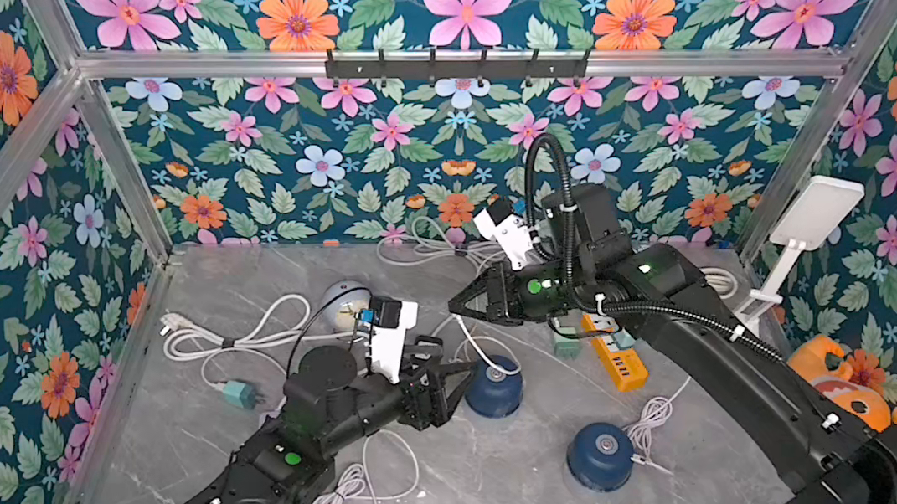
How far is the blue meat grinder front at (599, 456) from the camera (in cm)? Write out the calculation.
Endpoints: (599, 420), (599, 491)
True span ≈ 9.5 cm
Apparent span = 491 − 420 = 71 px
Focal length ≈ 610 px
Distance = focal length × true span ÷ apparent span = 610 × 9.5 ÷ 71 = 81.6 cm
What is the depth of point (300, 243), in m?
1.26
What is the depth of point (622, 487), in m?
0.85
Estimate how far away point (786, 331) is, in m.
1.16
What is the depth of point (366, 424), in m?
0.66
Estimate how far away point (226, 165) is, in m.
1.11
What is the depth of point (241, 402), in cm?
98.1
